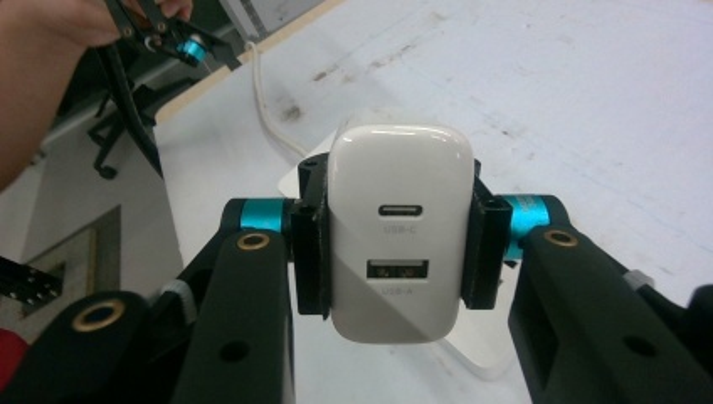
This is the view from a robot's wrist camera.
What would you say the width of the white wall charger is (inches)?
1.3 inches or so.
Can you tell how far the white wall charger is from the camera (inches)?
It's roughly 3.4 inches from the lens.
